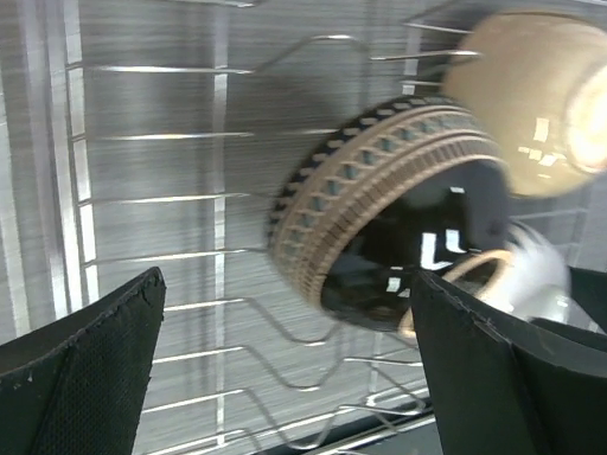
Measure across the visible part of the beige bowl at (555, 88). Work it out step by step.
Physical span ≈ 10.4 cm
Opposite edges: (496, 15), (603, 171)
Span in pixels = √((603 - 496)² + (171 - 15)²) = 189 px
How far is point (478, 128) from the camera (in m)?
0.186
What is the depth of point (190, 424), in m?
0.302
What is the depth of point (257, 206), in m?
0.274
